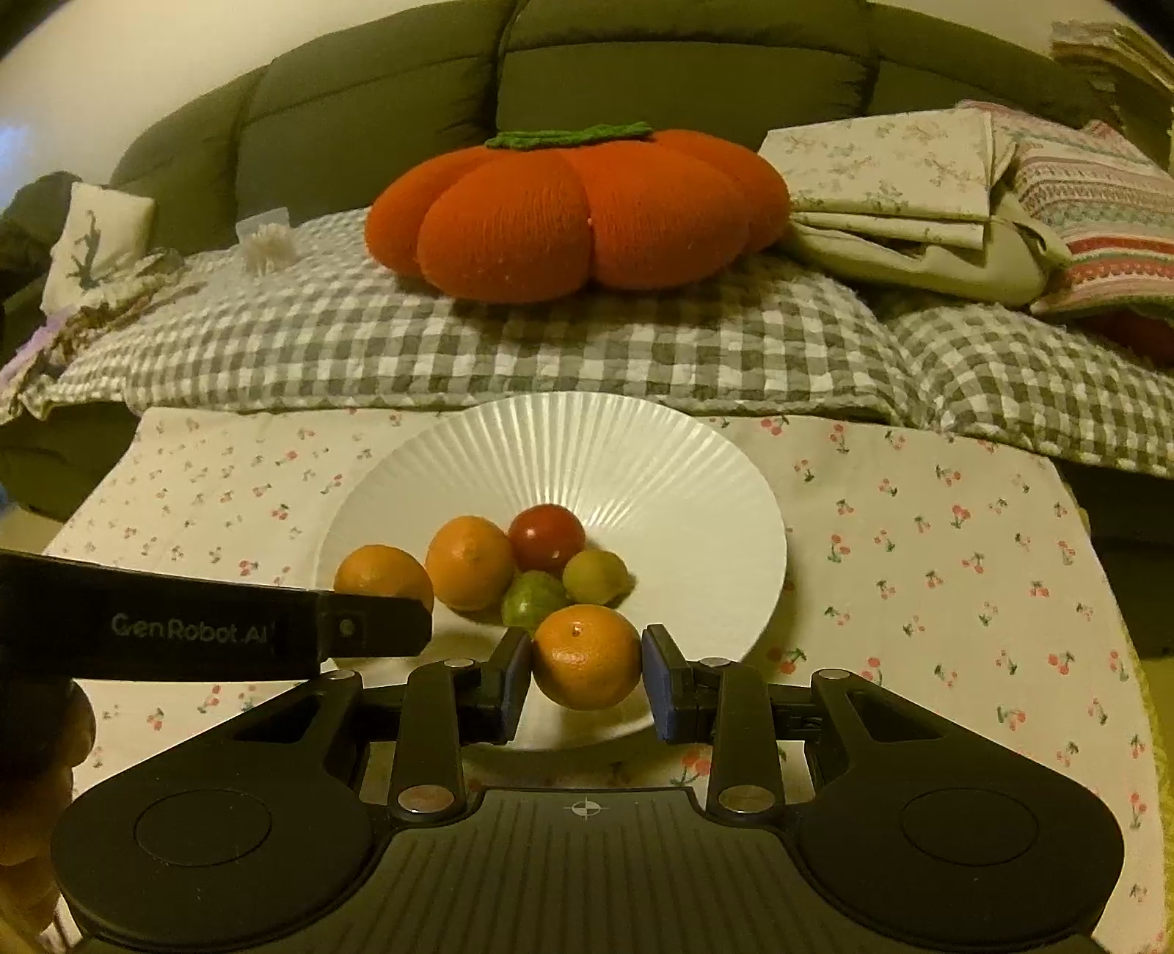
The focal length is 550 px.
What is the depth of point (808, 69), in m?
0.551
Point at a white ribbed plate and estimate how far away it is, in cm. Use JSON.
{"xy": [658, 488], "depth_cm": 28.0}
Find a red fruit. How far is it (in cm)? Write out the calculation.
Location: (548, 534)
Opposite edges: (508, 532), (585, 545)
Apparent span = sqrt((585 - 508)^2 + (545 - 532)^2) = 78 px
True span: about 3.5 cm
Depth = focal length * true span / apparent span = 550 * 3.5 / 78 = 24.7 cm
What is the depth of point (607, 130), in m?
0.371
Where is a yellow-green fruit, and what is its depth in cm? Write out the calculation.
Location: (596, 577)
Opposite edges: (568, 592), (623, 562)
Apparent span = sqrt((623 - 568)^2 + (592 - 562)^2) = 63 px
True span: about 2.7 cm
Depth = focal length * true span / apparent span = 550 * 2.7 / 63 = 23.6 cm
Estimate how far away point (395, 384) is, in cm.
37.8
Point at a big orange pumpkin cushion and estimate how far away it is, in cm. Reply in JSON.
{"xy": [523, 216], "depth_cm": 31.8}
